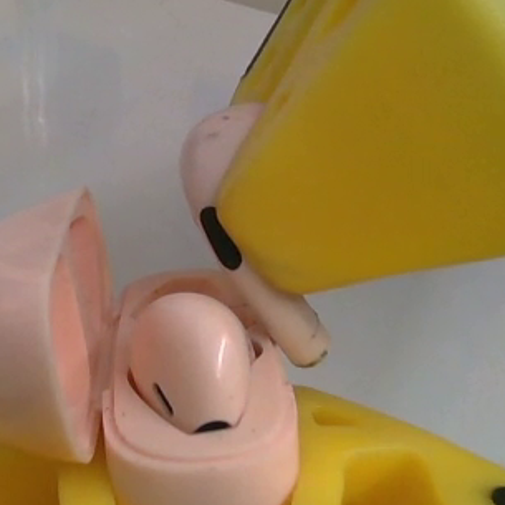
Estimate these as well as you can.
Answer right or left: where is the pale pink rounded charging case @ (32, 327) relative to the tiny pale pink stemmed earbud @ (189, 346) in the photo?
Left
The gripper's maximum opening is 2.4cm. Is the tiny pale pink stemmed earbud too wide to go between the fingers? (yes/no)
No
